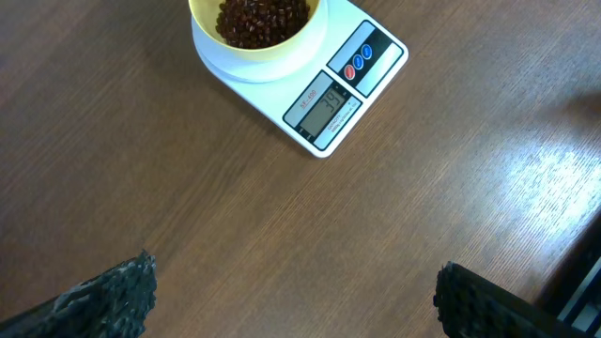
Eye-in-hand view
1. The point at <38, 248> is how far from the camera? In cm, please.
33.1 cm.
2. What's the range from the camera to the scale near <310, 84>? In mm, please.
317 mm.
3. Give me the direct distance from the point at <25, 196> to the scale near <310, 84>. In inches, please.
13.4 in.
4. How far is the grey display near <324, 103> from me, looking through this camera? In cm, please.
31.7 cm.
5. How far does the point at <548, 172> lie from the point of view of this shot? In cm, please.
31.5 cm.
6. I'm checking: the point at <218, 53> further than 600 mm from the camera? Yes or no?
No.
